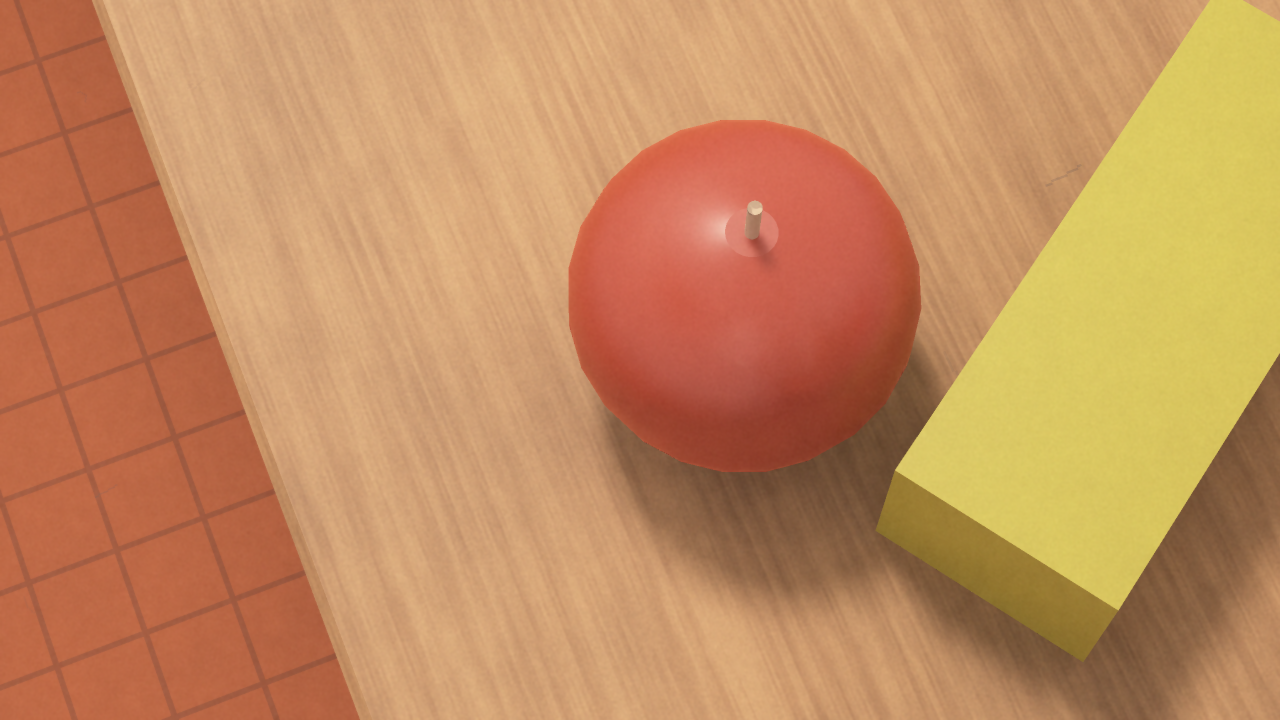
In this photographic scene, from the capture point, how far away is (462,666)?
47.9cm

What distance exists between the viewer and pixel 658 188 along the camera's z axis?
45.5 cm

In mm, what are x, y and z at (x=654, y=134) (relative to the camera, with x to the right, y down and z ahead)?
(3, -43, 516)

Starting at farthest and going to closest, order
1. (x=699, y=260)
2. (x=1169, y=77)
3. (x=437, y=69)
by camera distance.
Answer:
(x=437, y=69)
(x=1169, y=77)
(x=699, y=260)

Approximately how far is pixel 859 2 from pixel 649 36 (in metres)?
0.042

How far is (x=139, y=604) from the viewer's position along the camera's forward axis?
4.265 ft

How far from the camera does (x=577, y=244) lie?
18.49 inches

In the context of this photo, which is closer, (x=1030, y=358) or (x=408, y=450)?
(x=1030, y=358)

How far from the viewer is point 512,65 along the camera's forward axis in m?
0.521

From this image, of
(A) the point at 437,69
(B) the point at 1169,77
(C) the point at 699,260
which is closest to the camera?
(C) the point at 699,260

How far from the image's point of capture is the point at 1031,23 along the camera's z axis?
525 millimetres

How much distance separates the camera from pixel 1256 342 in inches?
18.29

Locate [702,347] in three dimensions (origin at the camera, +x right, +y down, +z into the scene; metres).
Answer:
(0.010, -0.002, 0.446)

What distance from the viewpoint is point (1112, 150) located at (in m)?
0.477

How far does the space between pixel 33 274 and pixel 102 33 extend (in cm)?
13.8

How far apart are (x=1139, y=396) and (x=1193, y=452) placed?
1.3 centimetres

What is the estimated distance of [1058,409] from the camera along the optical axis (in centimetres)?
46.0

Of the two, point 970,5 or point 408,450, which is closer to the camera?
point 408,450

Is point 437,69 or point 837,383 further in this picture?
point 437,69

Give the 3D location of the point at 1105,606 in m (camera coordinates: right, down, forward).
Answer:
(0.077, 0.041, 0.450)

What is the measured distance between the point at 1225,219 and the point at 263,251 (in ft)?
0.577

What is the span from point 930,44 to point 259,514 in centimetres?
84.0
